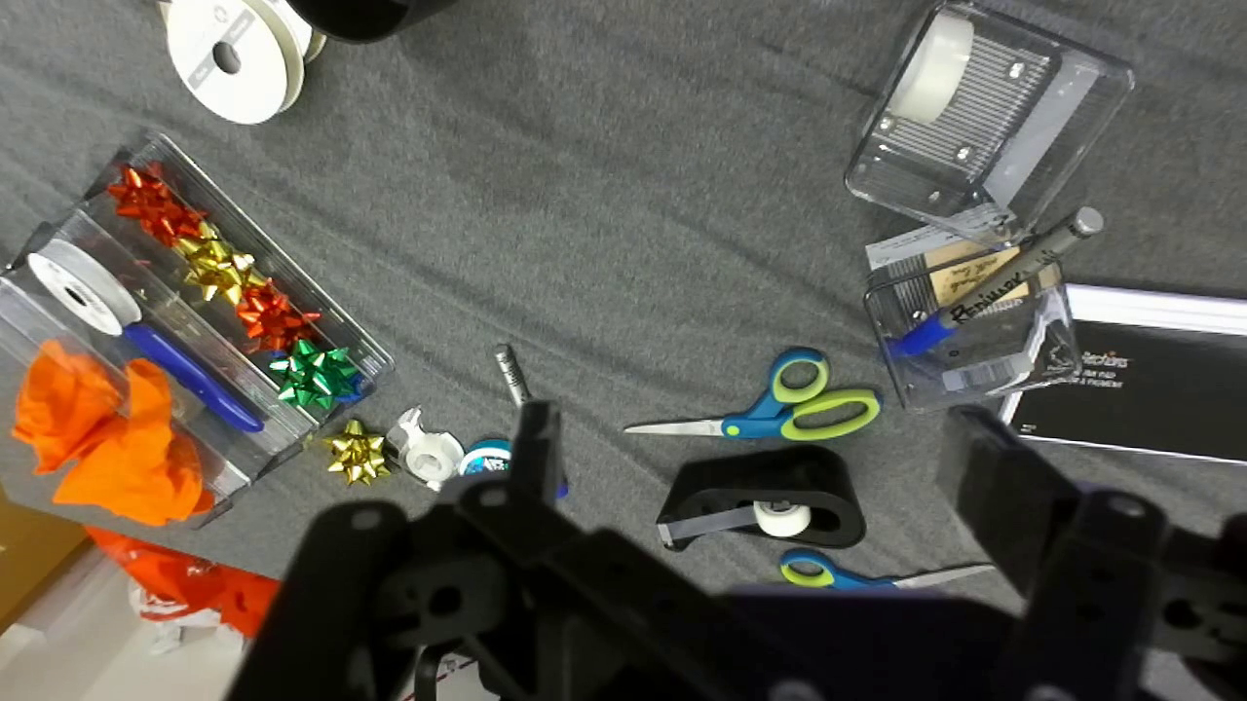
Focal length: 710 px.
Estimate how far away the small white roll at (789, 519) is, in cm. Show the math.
Actual span ≈ 4.1 cm
Edges: (756, 518), (810, 521)
Span in pixels = √((810 - 756)² + (521 - 518)²) = 54 px
Distance = focal length × actual span / span in pixels = 710 × 4.1 / 54 = 53.9 cm
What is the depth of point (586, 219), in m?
0.520
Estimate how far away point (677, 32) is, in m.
0.438
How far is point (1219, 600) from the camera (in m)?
0.111
